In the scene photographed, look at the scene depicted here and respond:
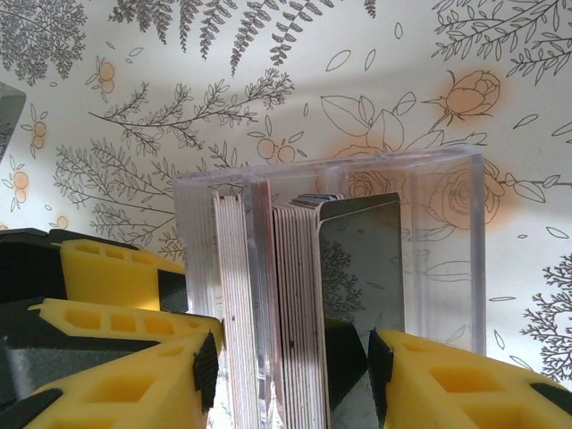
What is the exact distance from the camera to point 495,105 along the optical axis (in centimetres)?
13.3

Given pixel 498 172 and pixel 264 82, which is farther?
pixel 264 82

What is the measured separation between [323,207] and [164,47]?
142mm

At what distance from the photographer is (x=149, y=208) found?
19.0 cm

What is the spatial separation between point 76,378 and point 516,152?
6.06 inches

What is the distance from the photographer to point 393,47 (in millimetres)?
143

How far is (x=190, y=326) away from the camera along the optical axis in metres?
0.123

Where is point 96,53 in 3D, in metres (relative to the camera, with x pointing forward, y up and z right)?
(0.192, 0.090, -0.107)

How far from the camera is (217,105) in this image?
6.73 inches

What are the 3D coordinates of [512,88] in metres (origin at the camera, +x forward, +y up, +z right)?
(0.130, 0.048, 0.085)

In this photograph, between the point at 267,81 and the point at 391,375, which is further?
the point at 267,81

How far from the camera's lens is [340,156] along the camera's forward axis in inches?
6.04

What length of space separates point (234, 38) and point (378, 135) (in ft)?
0.272

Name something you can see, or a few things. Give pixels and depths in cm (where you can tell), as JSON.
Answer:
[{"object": "credit cards", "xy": [299, 295], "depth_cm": 8.9}, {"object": "clear plastic case", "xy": [447, 250]}]

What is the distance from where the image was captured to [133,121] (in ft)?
0.617

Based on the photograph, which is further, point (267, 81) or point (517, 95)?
point (267, 81)

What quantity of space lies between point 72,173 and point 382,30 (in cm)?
18.6

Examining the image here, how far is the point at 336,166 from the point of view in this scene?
0.504 feet
